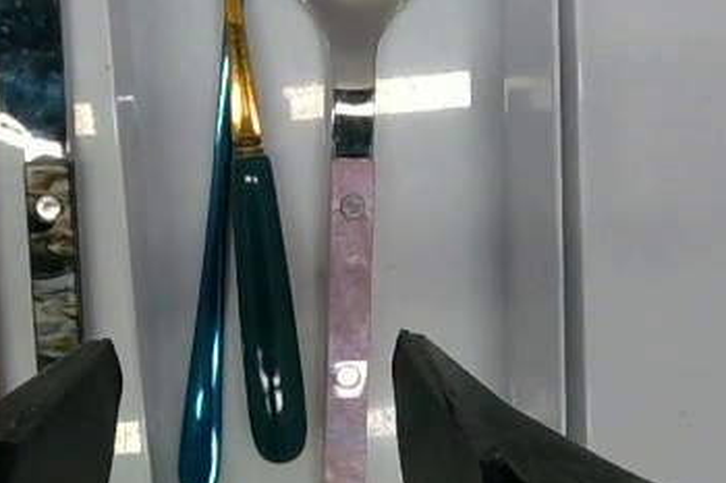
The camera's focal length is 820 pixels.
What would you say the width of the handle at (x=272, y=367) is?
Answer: 14 mm
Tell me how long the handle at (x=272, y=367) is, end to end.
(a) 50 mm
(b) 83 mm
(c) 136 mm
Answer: b
